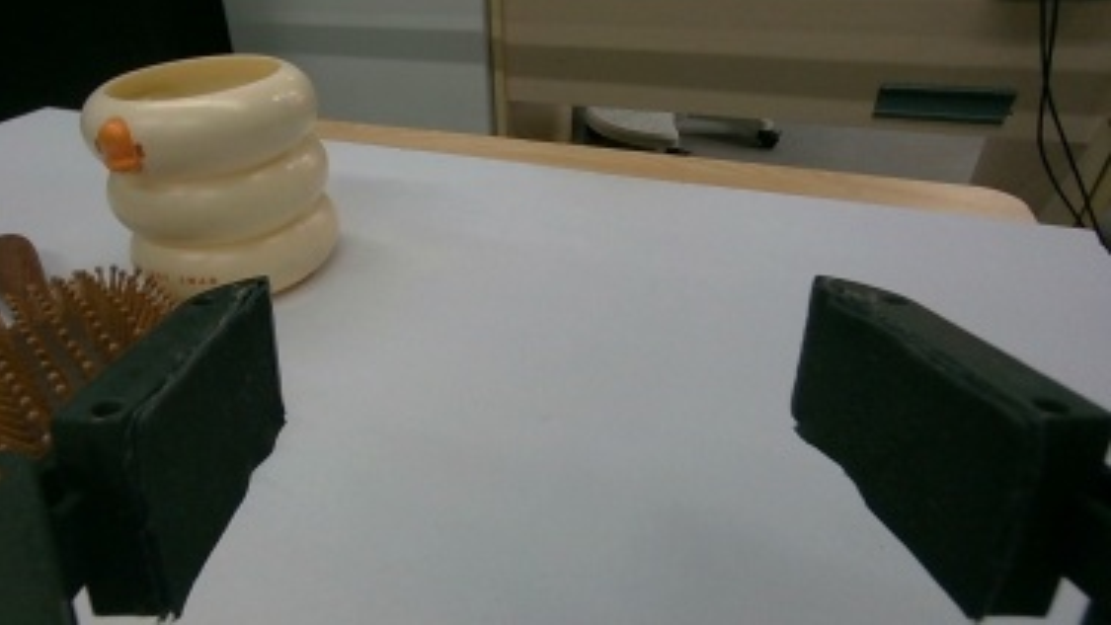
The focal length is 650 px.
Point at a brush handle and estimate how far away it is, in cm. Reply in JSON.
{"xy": [4, 262], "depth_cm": 32.1}
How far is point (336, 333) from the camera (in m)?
0.29
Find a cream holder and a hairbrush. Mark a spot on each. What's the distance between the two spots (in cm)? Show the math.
Cream holder: pixel (197, 125), depth: about 26.0 cm
Hairbrush: pixel (19, 362), depth: about 22.8 cm
Difference in the image plane: about 10.5 cm
Depth difference = 26.0 - 22.8 = 3.2 cm
Distance = sqrt(difference in the image plane^2 + depth difference^2) = sqrt(10.5^2 + 3.2^2) = 11.0 cm
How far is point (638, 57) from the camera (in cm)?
137.4
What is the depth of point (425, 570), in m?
0.18
